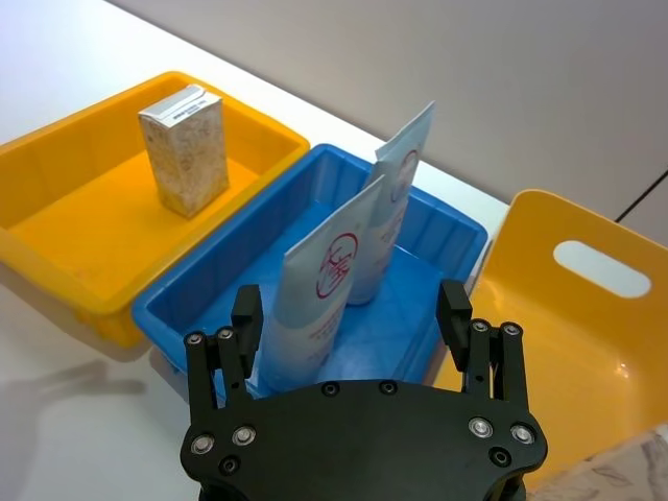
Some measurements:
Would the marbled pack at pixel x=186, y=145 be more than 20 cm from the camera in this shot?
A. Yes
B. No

A.

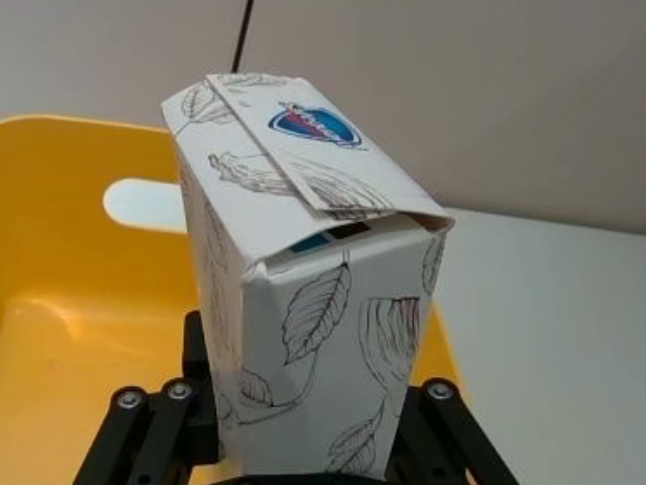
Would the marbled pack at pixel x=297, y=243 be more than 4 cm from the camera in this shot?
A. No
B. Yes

B.

